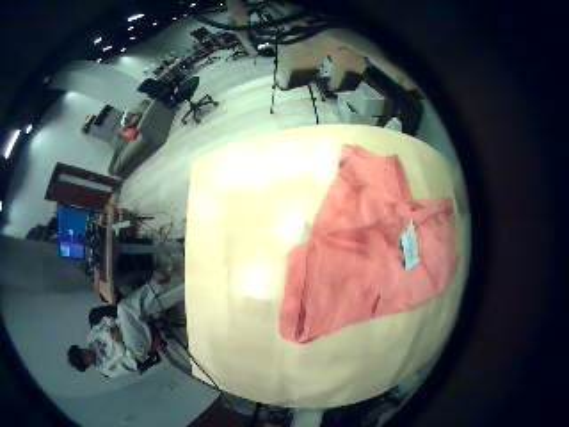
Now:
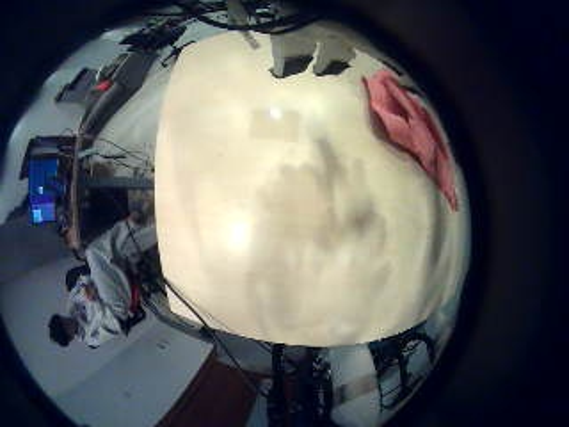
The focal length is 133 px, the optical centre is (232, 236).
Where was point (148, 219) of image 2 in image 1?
[170, 280]
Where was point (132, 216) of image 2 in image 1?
[158, 277]
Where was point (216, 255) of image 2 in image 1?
[224, 358]
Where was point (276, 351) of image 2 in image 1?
[258, 405]
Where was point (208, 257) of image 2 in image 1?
[220, 358]
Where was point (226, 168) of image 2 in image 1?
[230, 323]
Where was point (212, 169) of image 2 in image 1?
[222, 321]
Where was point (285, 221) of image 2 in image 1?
[259, 354]
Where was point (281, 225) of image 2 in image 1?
[257, 355]
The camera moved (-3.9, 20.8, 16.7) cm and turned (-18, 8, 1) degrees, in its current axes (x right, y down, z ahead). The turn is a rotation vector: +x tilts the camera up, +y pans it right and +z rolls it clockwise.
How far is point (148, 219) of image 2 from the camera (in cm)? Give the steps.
Same point in image 1: (170, 280)
Lens distortion: too large to triangulate
Depth by eye ~ 113.8 cm
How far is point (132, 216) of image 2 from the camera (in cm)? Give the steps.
Same point in image 1: (158, 277)
Lens distortion: too large to triangulate
Depth by eye ~ 84.1 cm
